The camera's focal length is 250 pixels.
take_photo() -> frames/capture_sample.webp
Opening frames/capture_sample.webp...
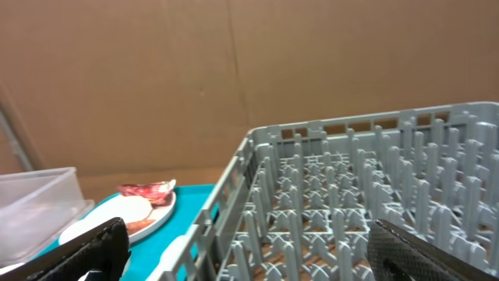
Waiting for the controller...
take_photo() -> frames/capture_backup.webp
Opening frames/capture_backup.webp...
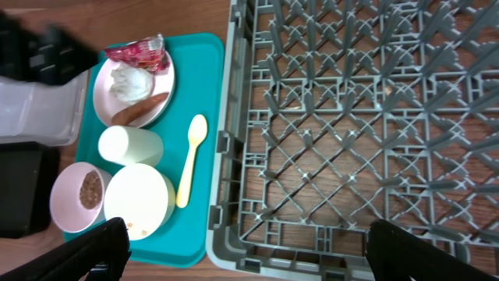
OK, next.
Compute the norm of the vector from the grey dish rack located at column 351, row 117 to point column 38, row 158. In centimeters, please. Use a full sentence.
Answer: In the real scene, the grey dish rack located at column 351, row 117 and point column 38, row 158 are separated by 58.6 centimetres, point to point.
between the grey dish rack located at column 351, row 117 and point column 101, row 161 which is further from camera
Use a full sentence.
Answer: Depth comparison of the grey dish rack located at column 351, row 117 and point column 101, row 161: the farther is point column 101, row 161.
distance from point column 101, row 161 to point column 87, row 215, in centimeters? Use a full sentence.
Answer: The vector from point column 101, row 161 to point column 87, row 215 has a length of 10.3 centimetres.
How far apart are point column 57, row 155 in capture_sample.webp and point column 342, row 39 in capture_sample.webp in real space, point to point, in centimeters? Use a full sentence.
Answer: The distance separating point column 57, row 155 in capture_sample.webp and point column 342, row 39 in capture_sample.webp is roughly 91.5 centimetres.
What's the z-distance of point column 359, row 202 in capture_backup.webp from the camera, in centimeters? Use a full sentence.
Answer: The image puts point column 359, row 202 in capture_backup.webp at a depth of 35.5 centimetres.
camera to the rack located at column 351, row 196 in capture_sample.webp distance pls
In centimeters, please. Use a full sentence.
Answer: From the lens, the rack located at column 351, row 196 in capture_sample.webp is about 41.4 centimetres away.
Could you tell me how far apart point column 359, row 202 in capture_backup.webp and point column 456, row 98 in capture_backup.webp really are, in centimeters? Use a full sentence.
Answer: The segment joining point column 359, row 202 in capture_backup.webp and point column 456, row 98 in capture_backup.webp has a length of 19.3 centimetres.
